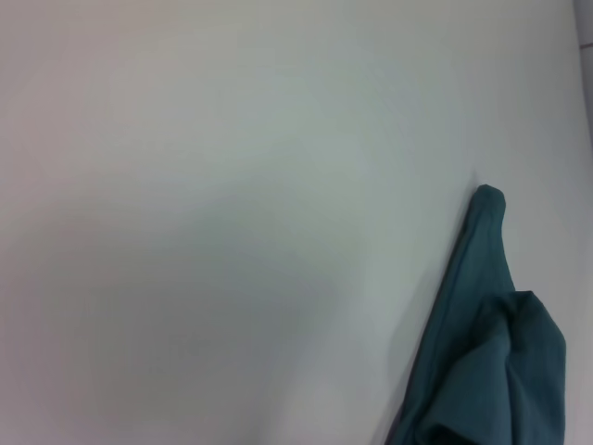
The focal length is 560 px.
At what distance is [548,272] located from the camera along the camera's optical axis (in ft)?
1.669

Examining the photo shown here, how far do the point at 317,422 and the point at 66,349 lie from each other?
0.307 ft

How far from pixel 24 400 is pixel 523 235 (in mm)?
405

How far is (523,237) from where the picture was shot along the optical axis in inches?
17.13

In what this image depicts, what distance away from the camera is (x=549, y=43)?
622mm

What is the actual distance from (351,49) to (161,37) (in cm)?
9.9

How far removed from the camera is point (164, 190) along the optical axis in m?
0.124

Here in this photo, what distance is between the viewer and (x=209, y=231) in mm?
134

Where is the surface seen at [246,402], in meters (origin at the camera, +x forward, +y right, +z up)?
(0.141, -0.011, -0.044)

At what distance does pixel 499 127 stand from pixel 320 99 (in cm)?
25.5

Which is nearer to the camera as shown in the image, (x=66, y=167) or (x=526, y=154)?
(x=66, y=167)

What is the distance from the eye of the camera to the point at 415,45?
266 mm

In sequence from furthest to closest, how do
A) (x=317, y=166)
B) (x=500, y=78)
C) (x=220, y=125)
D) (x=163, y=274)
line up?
(x=500, y=78)
(x=317, y=166)
(x=220, y=125)
(x=163, y=274)

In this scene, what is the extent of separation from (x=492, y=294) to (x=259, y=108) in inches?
9.11

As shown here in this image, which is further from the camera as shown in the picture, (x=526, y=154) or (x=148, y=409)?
(x=526, y=154)

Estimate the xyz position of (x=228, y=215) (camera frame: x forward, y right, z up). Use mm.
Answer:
(141, -16, 3)

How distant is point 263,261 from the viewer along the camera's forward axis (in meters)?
0.153

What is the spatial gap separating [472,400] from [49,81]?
19.1 cm

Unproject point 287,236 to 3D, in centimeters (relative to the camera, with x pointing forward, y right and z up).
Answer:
(16.4, -0.1, -0.3)

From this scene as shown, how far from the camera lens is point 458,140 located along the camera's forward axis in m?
0.315

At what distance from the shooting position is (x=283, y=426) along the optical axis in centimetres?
15.6

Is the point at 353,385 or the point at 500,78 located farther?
the point at 500,78

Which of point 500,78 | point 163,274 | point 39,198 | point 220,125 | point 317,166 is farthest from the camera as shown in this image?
point 500,78
